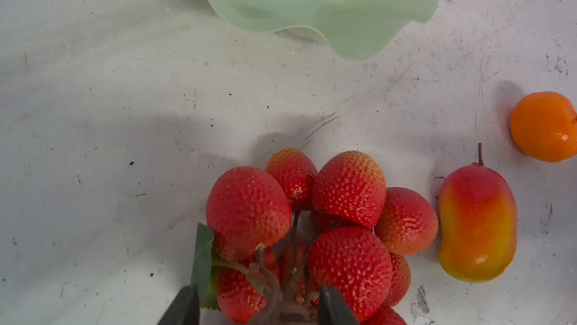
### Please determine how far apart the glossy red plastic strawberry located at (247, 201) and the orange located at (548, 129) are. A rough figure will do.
30 cm

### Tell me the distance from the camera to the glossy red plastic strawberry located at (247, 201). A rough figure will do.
13 cm

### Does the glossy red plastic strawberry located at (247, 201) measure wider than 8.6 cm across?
no

